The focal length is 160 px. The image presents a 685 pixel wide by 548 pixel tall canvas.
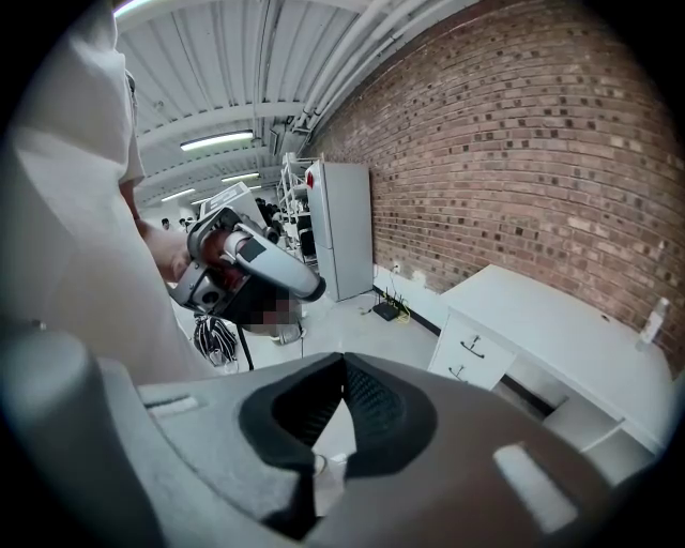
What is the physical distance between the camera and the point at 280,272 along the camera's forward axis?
0.134 metres

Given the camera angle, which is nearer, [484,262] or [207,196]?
[484,262]

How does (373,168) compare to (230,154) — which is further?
(230,154)

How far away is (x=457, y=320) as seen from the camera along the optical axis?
588mm

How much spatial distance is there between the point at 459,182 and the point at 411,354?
1.314m

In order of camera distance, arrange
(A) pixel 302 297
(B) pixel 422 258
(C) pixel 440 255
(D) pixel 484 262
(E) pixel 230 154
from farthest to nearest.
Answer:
(E) pixel 230 154
(B) pixel 422 258
(C) pixel 440 255
(D) pixel 484 262
(A) pixel 302 297

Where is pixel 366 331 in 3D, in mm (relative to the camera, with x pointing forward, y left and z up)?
(1467, -215, -558)

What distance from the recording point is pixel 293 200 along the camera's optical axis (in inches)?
102.49

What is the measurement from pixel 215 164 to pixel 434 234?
5.859 metres

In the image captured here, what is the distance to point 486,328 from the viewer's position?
0.455m

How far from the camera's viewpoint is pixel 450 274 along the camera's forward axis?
1134 millimetres

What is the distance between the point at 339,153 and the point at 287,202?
5.413 ft

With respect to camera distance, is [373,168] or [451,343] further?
[373,168]

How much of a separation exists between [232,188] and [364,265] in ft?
5.977

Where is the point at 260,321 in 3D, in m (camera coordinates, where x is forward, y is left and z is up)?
(0.163, 0.091, -0.055)

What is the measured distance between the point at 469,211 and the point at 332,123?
8.052 feet

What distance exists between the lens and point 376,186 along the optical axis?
164.4cm

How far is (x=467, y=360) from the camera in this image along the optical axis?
0.556 meters

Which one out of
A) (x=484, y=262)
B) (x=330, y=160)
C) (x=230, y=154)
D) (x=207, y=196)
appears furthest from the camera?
(x=207, y=196)

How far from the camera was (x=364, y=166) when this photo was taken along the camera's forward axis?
154.1 centimetres

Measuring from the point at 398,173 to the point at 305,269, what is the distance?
157.8 centimetres

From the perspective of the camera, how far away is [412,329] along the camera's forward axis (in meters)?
1.415

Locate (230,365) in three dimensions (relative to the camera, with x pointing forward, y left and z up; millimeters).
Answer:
(1114, 970, -804)
